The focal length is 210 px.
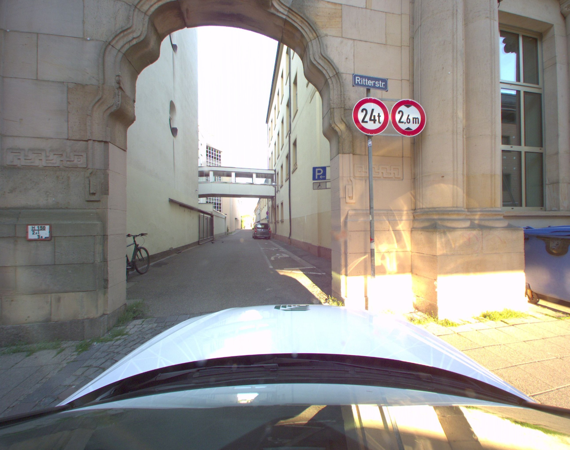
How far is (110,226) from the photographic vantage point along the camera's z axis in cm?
294

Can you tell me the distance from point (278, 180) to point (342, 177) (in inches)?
720

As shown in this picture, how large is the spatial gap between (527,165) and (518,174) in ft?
1.43

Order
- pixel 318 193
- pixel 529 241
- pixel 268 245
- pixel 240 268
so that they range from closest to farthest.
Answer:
pixel 529 241
pixel 240 268
pixel 318 193
pixel 268 245

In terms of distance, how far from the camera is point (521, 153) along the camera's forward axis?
4.56 m

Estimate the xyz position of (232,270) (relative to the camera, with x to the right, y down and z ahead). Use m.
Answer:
(-1.61, 1.32, 6.11)

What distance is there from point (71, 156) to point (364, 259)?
176 inches

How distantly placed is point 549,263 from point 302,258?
6.26 meters

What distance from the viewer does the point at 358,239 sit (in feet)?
11.5

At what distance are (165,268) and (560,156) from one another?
9.93 meters

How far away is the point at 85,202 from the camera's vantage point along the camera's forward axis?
2.87m

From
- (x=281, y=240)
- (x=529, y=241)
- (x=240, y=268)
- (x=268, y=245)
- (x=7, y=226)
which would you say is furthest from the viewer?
(x=281, y=240)

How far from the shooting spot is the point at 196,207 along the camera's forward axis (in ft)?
44.0

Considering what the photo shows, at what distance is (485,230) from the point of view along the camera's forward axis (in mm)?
3338

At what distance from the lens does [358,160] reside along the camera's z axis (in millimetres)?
3643

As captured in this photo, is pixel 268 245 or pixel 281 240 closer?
pixel 268 245

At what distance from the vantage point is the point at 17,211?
2698mm

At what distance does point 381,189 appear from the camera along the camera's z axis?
3677mm

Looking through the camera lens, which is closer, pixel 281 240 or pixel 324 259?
pixel 324 259

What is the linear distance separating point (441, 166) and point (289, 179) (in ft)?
37.3

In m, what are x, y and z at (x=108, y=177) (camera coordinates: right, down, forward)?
(-2.48, -0.62, 2.92)

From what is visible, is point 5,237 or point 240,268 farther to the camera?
point 240,268

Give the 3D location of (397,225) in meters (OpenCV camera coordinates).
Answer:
(1.84, 0.04, 3.62)
